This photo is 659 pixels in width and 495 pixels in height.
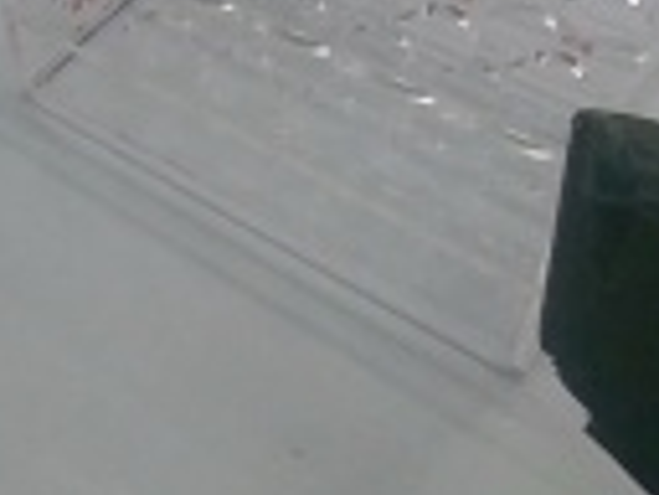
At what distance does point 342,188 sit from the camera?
26.7 centimetres

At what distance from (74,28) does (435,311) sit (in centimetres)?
11.6

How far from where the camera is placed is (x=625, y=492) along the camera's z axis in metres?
0.248

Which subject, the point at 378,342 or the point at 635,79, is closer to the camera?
the point at 635,79

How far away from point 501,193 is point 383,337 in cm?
4.9

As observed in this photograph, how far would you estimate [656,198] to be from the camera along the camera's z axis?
3.78 inches

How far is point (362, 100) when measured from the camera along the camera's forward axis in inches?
10.00

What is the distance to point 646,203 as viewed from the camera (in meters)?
0.097

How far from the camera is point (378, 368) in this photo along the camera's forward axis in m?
0.261

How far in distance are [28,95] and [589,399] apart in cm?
23.2

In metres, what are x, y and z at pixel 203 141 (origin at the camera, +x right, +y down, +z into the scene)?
(-0.034, -0.028, 0.297)

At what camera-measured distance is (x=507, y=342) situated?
10.45 inches

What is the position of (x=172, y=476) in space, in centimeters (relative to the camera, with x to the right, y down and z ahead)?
(-3.4, 4.9, 24.1)

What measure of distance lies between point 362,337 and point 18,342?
0.080 meters

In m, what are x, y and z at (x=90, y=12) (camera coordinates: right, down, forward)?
(-0.063, -0.062, 0.286)

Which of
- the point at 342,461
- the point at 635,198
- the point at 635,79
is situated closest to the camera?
the point at 635,198

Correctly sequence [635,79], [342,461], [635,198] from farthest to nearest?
[342,461] > [635,79] > [635,198]

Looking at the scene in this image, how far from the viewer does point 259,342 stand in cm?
26.2

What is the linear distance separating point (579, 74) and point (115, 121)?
13.0 cm

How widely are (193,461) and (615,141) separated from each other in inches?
6.37

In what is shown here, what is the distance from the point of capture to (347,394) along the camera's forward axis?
0.841 ft

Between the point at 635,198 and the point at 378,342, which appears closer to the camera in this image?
the point at 635,198
